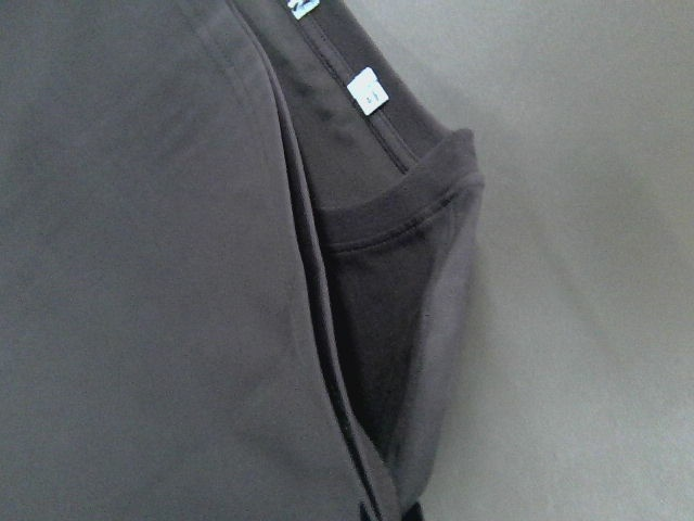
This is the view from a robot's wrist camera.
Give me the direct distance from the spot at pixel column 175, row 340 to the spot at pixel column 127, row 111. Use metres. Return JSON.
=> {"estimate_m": 0.139}
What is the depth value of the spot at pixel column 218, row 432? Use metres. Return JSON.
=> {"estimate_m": 0.284}
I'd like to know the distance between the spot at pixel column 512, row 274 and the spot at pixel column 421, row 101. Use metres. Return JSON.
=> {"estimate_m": 0.086}
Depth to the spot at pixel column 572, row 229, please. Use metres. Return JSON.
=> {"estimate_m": 0.217}
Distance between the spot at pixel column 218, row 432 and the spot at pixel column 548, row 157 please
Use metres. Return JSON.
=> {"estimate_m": 0.224}
